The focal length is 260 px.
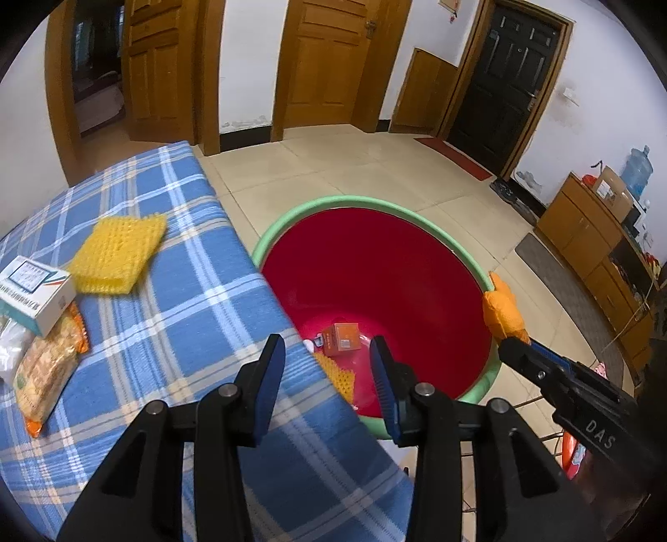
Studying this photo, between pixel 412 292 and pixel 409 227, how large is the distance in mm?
97

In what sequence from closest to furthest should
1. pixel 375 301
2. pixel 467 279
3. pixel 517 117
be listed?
pixel 467 279 < pixel 375 301 < pixel 517 117

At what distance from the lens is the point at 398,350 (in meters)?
0.400

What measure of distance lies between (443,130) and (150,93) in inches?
108.01

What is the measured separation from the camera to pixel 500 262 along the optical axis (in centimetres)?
115.4

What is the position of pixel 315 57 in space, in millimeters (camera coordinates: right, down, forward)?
(-107, -1540, 1314)

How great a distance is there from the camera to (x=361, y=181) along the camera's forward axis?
4.444ft

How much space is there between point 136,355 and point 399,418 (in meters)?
0.150

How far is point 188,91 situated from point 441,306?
1.722 metres

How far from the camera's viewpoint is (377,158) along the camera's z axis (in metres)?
1.600

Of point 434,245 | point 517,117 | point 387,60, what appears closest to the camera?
point 434,245

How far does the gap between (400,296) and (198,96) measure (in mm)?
1529

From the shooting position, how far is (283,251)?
10.06 inches

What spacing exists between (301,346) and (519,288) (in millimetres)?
1343

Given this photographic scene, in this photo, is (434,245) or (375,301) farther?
(375,301)

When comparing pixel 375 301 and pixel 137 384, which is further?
pixel 375 301

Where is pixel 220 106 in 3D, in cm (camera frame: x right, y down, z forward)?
(-62.0, -95.5, 111.1)

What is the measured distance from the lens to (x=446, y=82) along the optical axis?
180.7 cm

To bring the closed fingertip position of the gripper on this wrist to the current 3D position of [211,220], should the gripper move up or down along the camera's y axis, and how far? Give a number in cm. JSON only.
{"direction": "up", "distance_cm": 8.1}

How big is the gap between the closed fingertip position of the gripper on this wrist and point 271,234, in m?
0.133

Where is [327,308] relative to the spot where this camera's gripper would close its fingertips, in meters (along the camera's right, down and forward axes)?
(-0.004, 0.016, 0.275)

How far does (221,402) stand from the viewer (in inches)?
2.70

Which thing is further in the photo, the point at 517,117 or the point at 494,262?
the point at 517,117

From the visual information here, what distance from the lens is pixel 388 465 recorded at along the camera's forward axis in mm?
110

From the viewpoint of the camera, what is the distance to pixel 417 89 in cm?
175.7

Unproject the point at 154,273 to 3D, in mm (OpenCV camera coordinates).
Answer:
(-129, -2, 155)

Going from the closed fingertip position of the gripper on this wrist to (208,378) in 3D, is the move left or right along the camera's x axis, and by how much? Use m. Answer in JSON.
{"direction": "left", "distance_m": 0.068}
